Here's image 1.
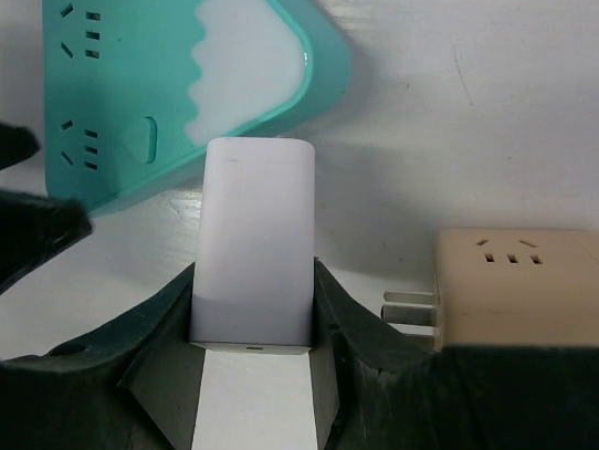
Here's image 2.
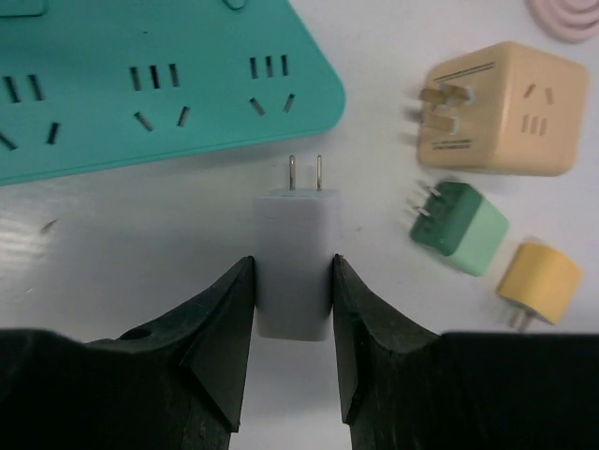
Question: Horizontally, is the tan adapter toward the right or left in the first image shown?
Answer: Right

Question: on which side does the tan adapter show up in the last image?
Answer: Right

